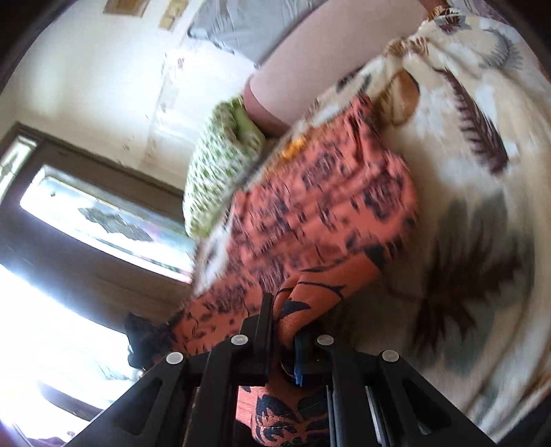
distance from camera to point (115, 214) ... 1017 mm
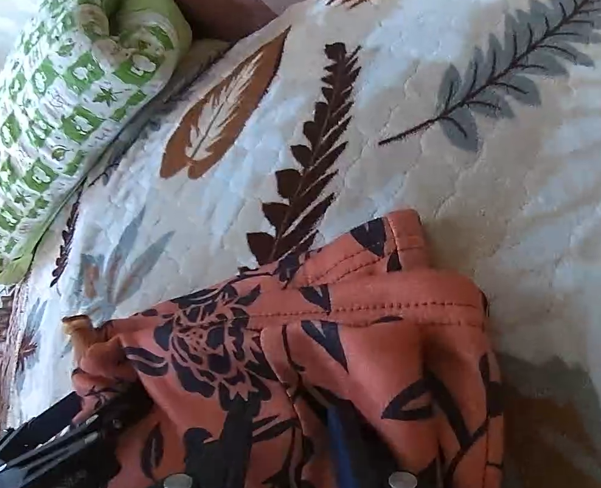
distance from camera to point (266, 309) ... 142 mm
